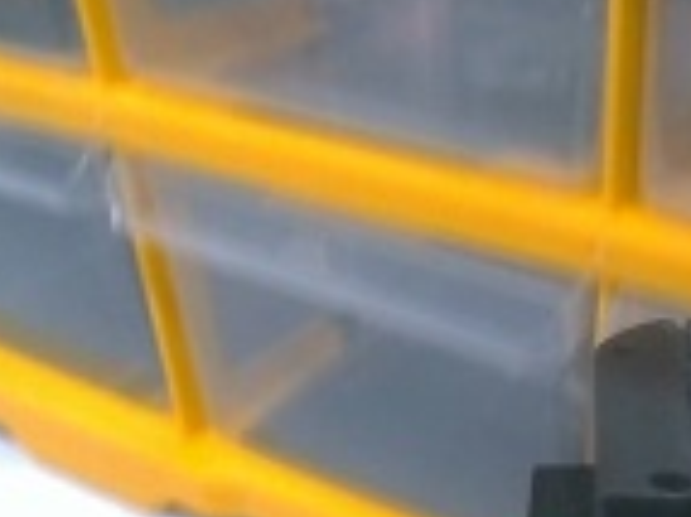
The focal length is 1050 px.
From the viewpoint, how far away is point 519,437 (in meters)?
0.215

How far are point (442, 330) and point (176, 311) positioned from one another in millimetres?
93

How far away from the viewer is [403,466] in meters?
0.244

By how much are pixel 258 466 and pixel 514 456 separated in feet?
0.269

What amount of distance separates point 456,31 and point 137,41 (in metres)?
0.078

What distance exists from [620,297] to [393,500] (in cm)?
9.7

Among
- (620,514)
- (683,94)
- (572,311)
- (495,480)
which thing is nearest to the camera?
(620,514)

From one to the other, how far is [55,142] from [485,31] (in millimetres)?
117

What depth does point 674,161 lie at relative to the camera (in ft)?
0.556

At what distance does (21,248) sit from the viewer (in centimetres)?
30.4

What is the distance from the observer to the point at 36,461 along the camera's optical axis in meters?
0.332

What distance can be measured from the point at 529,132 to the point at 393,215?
33mm

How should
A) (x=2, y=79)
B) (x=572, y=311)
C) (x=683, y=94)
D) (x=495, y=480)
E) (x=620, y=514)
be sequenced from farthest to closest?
1. (x=2, y=79)
2. (x=495, y=480)
3. (x=572, y=311)
4. (x=683, y=94)
5. (x=620, y=514)

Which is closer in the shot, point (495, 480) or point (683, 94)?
point (683, 94)

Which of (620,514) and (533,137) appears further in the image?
(533,137)

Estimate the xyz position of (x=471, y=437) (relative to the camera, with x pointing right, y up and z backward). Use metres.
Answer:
(0.027, -0.039, -0.226)

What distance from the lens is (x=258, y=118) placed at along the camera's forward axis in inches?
8.90

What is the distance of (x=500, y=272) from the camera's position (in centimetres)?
19.3

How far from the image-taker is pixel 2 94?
26.6cm

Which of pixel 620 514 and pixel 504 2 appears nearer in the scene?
pixel 620 514

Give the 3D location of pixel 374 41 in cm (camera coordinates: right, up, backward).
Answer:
(0.6, 3.9, -20.0)

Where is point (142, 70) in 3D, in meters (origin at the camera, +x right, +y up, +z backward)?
(-0.040, 0.038, -0.240)

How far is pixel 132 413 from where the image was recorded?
0.996 feet
